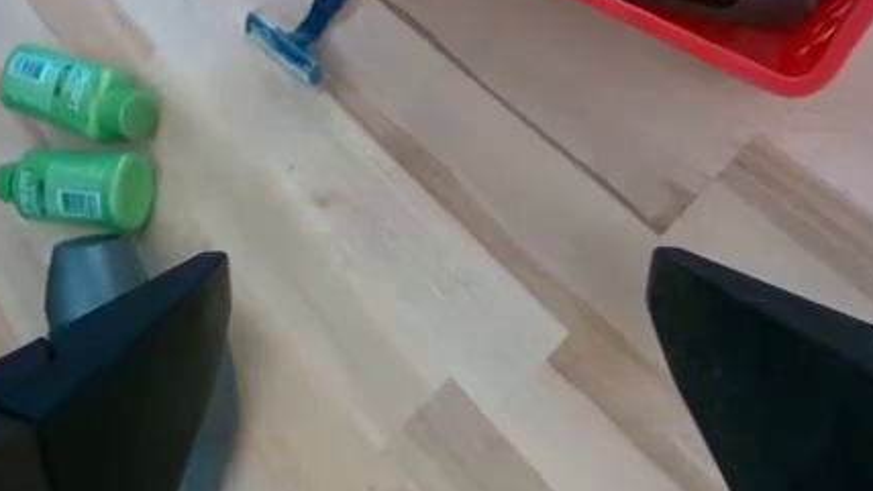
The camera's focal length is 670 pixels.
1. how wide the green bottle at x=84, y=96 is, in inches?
Roughly 1.3 inches.
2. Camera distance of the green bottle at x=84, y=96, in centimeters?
Somewhere near 31.4 centimeters.
